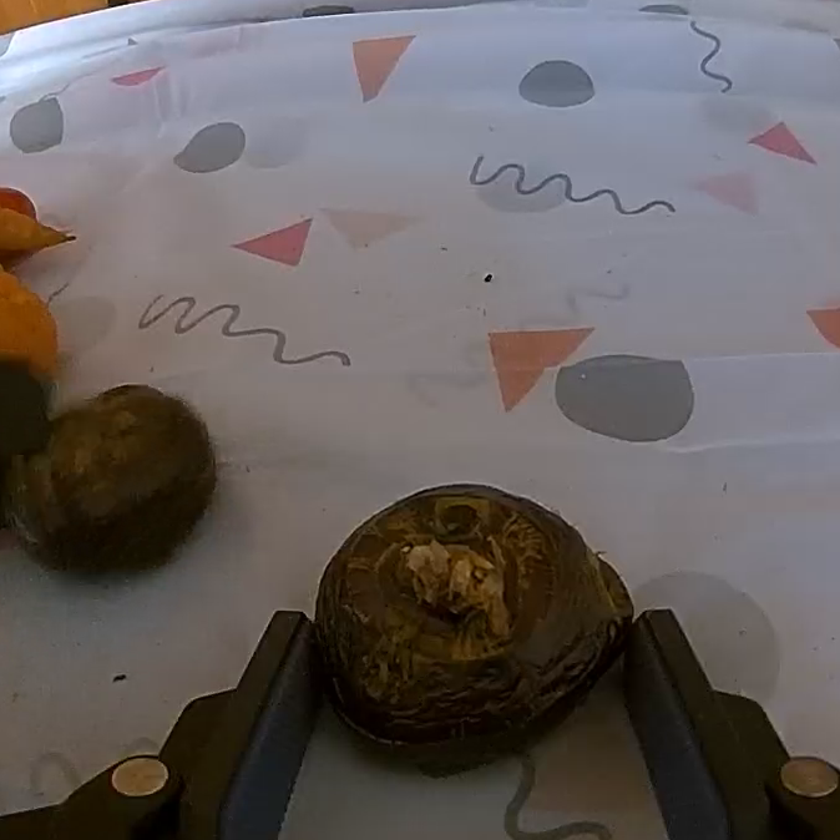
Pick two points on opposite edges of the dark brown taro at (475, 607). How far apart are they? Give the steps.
Physical size ≈ 4.4 cm
Edge pixels: (352, 731), (564, 519)
Size in pixels = sqrt((564 - 352)^2 + (731 - 519)^2) = 300 px
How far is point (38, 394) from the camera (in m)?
0.133
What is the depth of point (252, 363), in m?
0.180
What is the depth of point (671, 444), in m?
0.153
